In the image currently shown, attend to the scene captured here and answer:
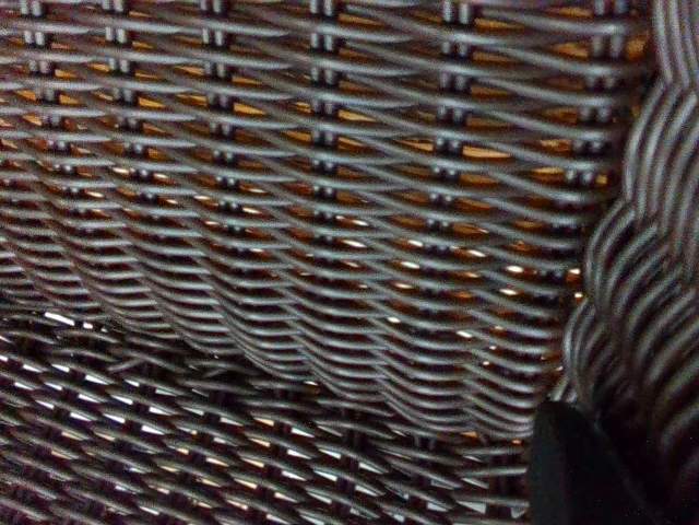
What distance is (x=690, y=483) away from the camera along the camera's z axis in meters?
0.106

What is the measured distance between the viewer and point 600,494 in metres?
0.092

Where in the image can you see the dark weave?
(329, 219)

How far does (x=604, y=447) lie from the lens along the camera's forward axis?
10.6 centimetres

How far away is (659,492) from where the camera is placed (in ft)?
0.376

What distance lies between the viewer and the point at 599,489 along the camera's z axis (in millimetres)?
94

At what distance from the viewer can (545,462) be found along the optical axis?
0.110 meters

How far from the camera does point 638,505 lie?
0.091 m

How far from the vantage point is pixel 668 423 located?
0.370 ft
